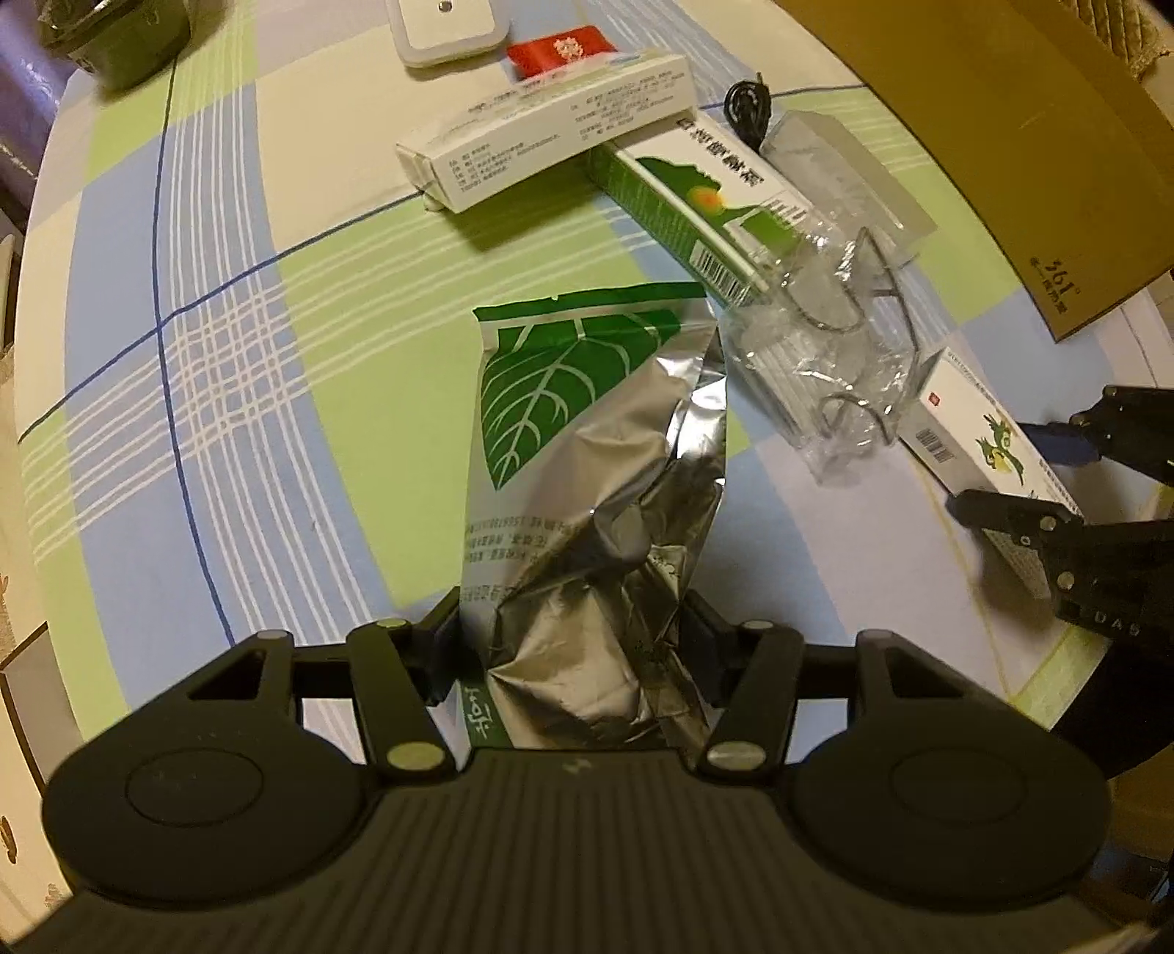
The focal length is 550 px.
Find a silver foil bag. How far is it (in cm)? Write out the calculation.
Location: (596, 461)
Endpoints: (467, 508), (712, 520)
Size in the image = √((712 - 467)² + (520 - 508)²) = 245 px
Actual size ≈ 5.7 cm
Distance from the camera = focal length × actual size / size in the image = 550 × 5.7 / 245 = 12.8 cm
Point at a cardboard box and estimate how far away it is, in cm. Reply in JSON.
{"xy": [552, 117], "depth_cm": 17.8}
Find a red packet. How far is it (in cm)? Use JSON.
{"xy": [552, 51], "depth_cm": 22.8}
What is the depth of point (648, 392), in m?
0.125
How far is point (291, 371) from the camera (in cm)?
20.5
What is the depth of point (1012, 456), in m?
0.182
